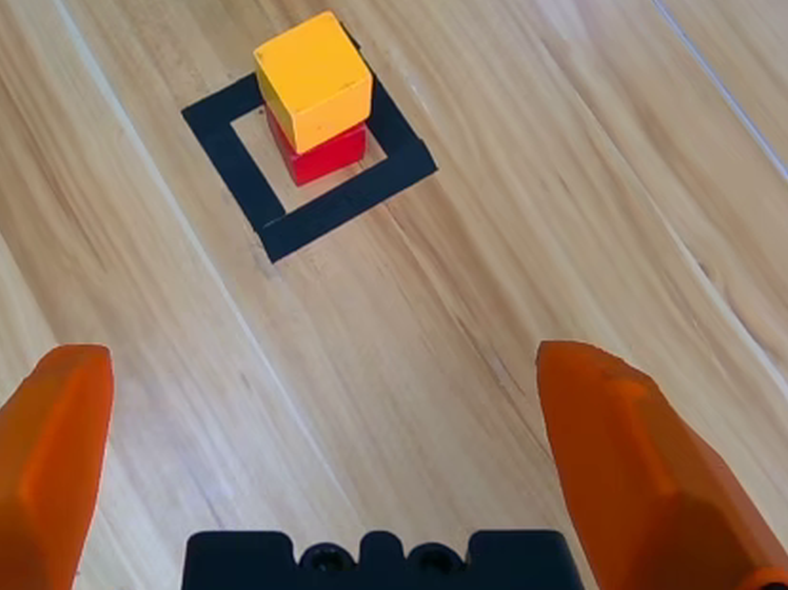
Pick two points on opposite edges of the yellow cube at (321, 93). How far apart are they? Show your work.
Physical size ≈ 5.2 cm
Edge pixels: (287, 30), (342, 133)
Size in the image = √((342 − 287)² + (133 − 30)²) = 117 px
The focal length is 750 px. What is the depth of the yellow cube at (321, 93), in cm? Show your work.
Depth = focal length × physical size ÷ size in the image = 750 × 5.2 ÷ 117 = 33.3 cm
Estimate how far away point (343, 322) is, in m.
0.39
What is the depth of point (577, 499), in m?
0.13
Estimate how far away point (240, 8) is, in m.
0.42
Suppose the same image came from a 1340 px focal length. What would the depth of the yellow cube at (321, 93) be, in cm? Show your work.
Depth = focal length × physical size ÷ size in the image = 1340 × 5.2 ÷ 117 = 59.6 cm
